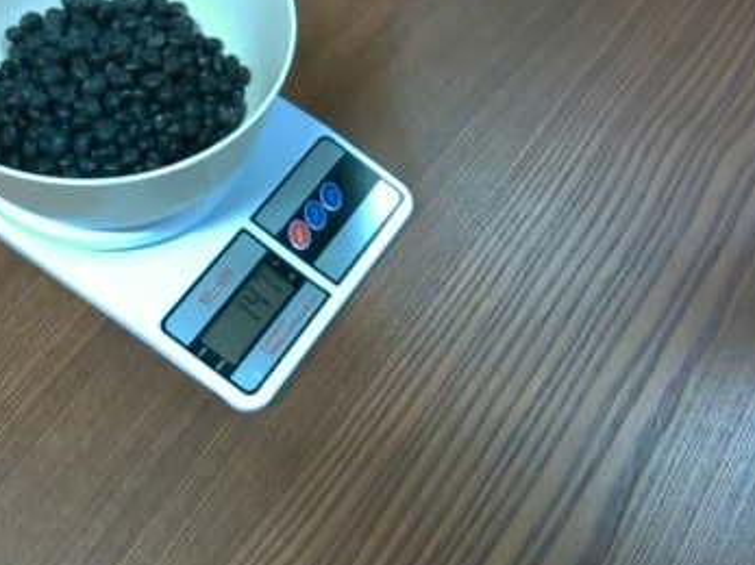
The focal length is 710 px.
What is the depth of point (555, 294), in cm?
38.3
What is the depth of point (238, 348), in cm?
33.3
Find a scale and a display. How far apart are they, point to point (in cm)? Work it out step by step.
Scale: at (225, 283), depth ≈ 33.9 cm
Display: at (268, 290), depth ≈ 34.4 cm
Gap in the image plane ≈ 2.1 cm
Depth gap = 34.4 − 33.9 = 0.5 cm
Distance = √(gap in the image plane² + depth gap²) = √(2.1² + 0.5²) = 2.2 cm
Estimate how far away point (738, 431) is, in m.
0.37
